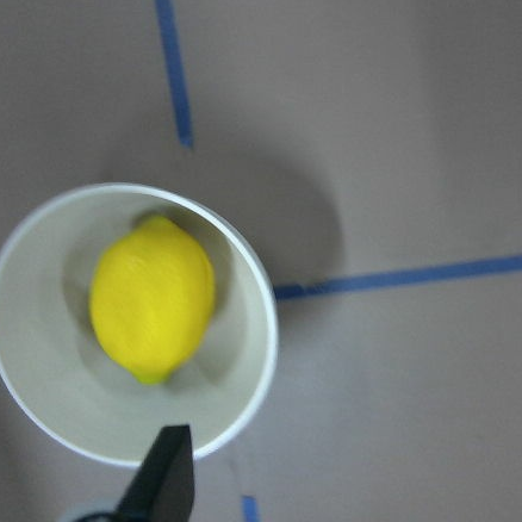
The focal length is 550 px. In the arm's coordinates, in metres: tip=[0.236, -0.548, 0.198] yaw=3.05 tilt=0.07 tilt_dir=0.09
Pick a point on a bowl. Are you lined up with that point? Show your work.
Bowl: pixel (79, 396)
Going straight down, the gripper lands at: (355, 286)
Offset right in the picture ~ -0.161 m
Offset up in the picture ~ -0.052 m
Picture right, in the arm's axes = (cos(yaw), sin(yaw)) = (cos(3.05), sin(3.05)) = (-0.996, 0.091)
Picture up, in the arm's axes = (-sin(yaw), cos(yaw)) = (-0.091, -0.996)
Move = offset right * picture right + offset up * picture up = -0.161 * (-0.996, 0.091) + (-0.052) * (-0.091, -0.996) = (0.165, 0.037) m
Goal = tip + move = (0.236, -0.548) + (0.165, 0.037) = (0.401, -0.511) m
Distance to move = sqrt(0.165**2 + 0.037**2) = 0.169 m
Lined up (within 0.02 m)? 0.169 >= 0.02, so no
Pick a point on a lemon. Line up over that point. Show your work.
Lemon: pixel (153, 289)
Going straight down, the gripper lands at: (355, 286)
Offset right in the picture ~ -0.112 m
Offset up in the picture ~ 0.013 m
Picture right, in the arm's axes = (cos(yaw), sin(yaw)) = (cos(3.05), sin(3.05)) = (-0.996, 0.091)
Picture up, in the arm's axes = (-sin(yaw), cos(yaw)) = (-0.091, -0.996)
Move = offset right * picture right + offset up * picture up = -0.112 * (-0.996, 0.091) + 0.013 * (-0.091, -0.996) = (0.110, -0.023) m
Goal = tip + move = (0.236, -0.548) + (0.110, -0.023) = (0.346, -0.571) m
Distance to move = sqrt(0.110**2 + (-0.023)**2) = 0.112 m
Already lined up (within 0.02 m)? 0.112 >= 0.02, so no
